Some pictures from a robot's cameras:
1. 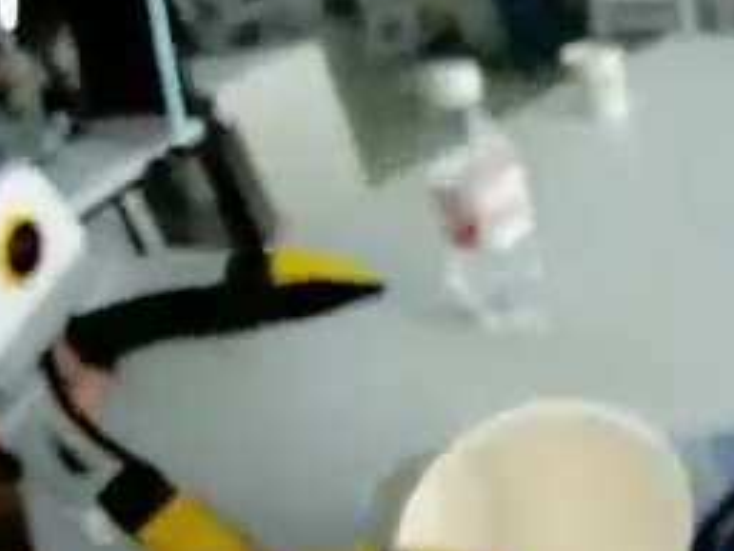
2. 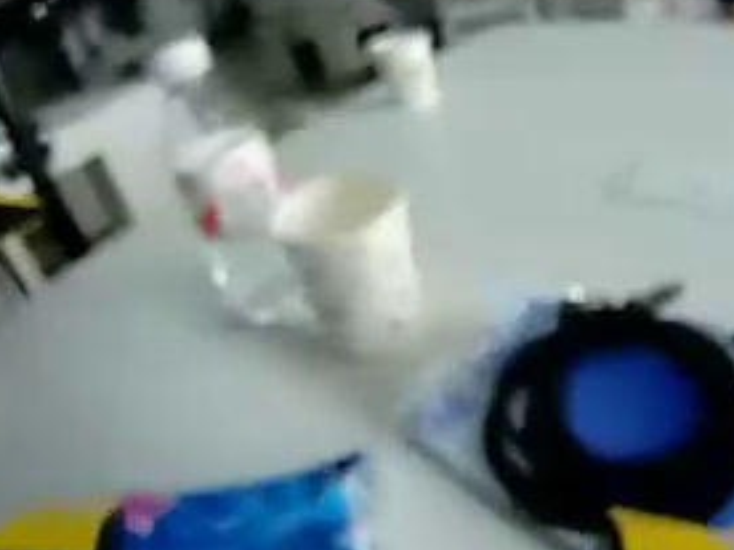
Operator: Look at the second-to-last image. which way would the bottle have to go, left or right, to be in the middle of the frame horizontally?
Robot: Left.
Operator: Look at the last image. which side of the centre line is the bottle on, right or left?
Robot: Left.
